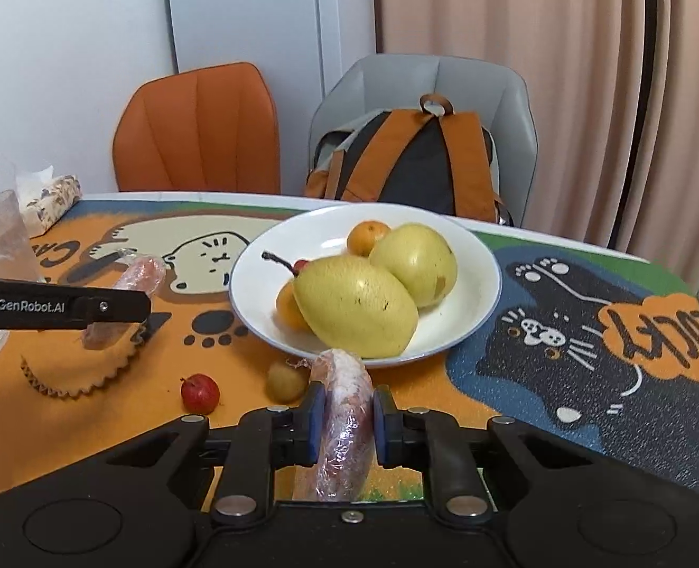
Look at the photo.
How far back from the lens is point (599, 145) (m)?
That's 1.185 m.

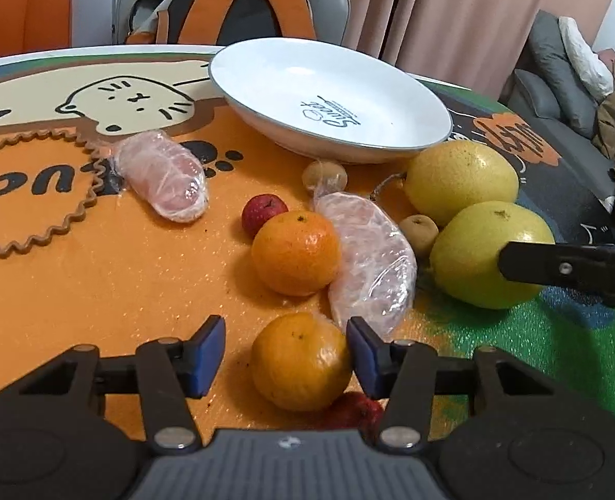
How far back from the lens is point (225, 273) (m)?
That's 0.196 m.

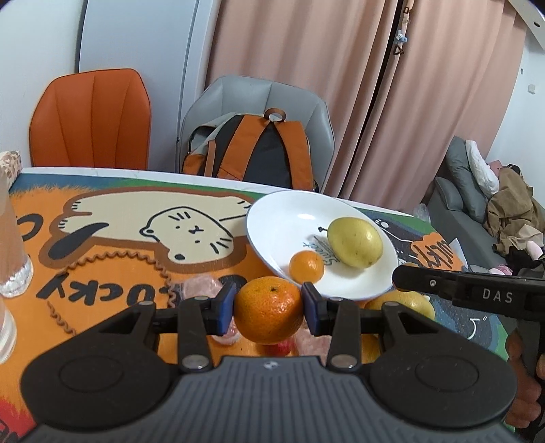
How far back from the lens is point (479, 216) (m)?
That's 1.506 m.

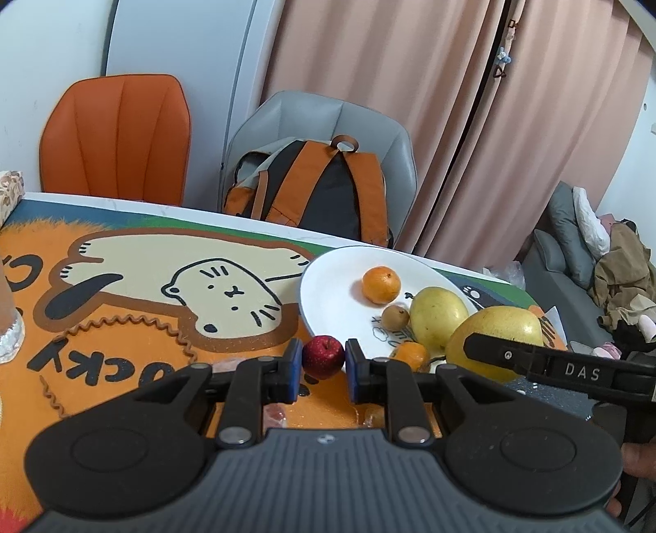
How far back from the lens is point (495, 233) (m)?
That's 1.738 m.

